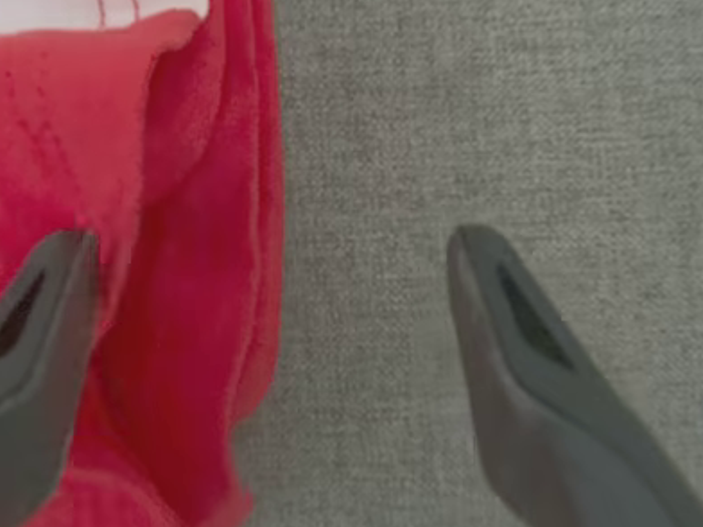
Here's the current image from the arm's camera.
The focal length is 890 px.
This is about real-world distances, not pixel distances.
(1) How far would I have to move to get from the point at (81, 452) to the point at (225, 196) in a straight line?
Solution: Roughly 3.6 cm.
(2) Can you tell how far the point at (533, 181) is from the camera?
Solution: Roughly 13.0 cm.
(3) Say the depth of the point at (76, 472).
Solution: Roughly 9.8 cm.
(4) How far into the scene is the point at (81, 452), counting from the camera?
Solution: Roughly 9.9 cm.
